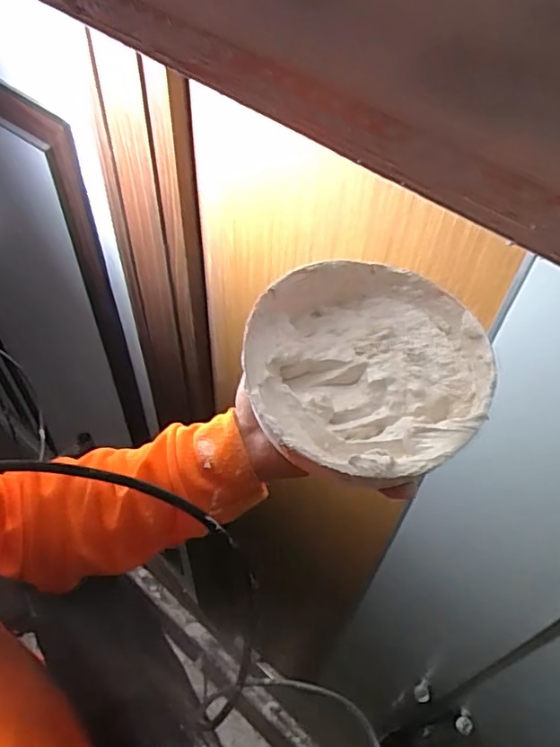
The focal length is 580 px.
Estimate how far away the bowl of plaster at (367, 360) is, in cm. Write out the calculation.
Edges: (242, 374), (496, 374)
True span ≈ 18.1 cm
Apparent span = 496 - 242 = 254 px
Distance from the camera = focal length × true span / apparent span = 580 × 18.1 / 254 = 41.3 cm
